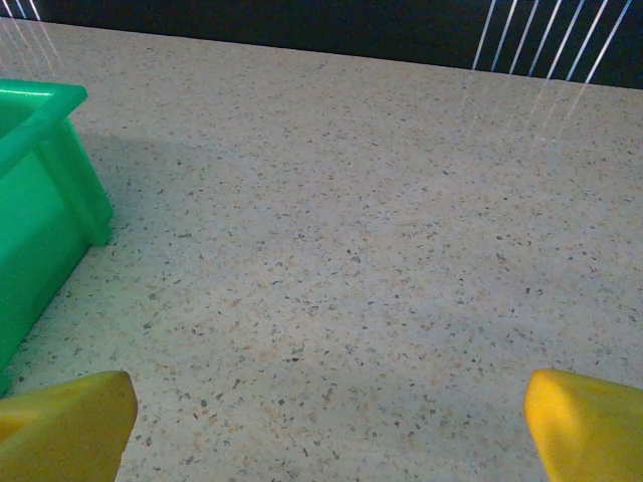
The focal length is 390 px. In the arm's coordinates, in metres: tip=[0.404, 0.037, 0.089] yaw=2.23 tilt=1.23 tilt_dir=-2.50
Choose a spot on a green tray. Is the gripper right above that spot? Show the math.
Green tray: at (54, 203)
Where the gripper would land: (318, 478)
Offset right in the picture ≈ -0.129 m
Offset up in the picture ≈ 0.103 m
Picture right, in the arm's axes = (cos(yaw), sin(yaw)) = (cos(2.23), sin(2.23)) = (-0.612, 0.790)
Picture up, in the arm's axes = (-sin(yaw), cos(yaw)) = (-0.790, -0.612)
Move = offset right · picture right + offset up · picture up = -0.129 · (-0.612, 0.790) + 0.103 · (-0.790, -0.612) = (-0.002, -0.165) m
Target = tip + move = (0.404, 0.037) + (-0.002, -0.165) = (0.402, -0.128) m
Distance to move = √((-0.002)² + (-0.165)²) = 0.165 m
Lined up (within 0.02 m)? 0.165 ≥ 0.02, so no
